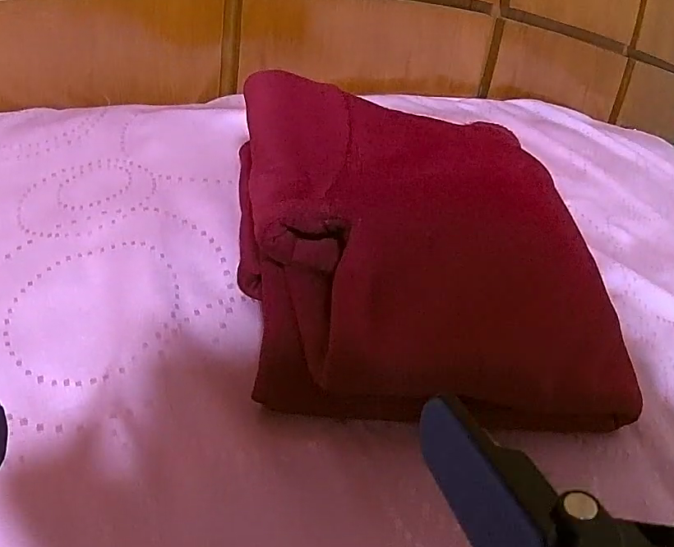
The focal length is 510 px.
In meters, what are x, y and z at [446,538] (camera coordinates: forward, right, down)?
(0.179, 0.049, 0.103)

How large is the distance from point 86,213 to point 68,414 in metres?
0.144

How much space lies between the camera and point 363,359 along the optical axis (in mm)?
193

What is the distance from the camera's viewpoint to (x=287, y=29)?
1.590 ft

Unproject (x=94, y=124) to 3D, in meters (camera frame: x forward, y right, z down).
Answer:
(0.369, -0.196, -0.125)

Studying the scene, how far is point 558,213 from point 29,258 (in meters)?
0.332

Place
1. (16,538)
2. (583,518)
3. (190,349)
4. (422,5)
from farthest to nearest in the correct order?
(422,5) > (190,349) > (16,538) > (583,518)

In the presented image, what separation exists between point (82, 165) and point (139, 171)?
4.6cm

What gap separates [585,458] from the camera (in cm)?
22.0

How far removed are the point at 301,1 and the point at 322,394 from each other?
0.425 meters

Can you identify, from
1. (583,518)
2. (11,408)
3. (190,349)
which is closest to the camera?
(583,518)

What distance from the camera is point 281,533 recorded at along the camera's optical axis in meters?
0.169

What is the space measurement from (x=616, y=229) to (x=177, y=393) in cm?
37.7

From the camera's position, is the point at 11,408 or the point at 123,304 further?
the point at 123,304

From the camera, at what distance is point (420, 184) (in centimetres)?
29.3

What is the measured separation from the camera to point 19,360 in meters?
0.197

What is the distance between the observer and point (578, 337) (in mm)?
243

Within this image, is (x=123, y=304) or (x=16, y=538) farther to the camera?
(x=123, y=304)

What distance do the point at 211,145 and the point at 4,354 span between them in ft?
0.727

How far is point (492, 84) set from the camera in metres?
0.631

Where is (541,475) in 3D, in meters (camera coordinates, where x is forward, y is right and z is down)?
(0.083, 0.040, 0.037)

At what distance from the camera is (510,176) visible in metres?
0.327

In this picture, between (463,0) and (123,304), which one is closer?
(123,304)
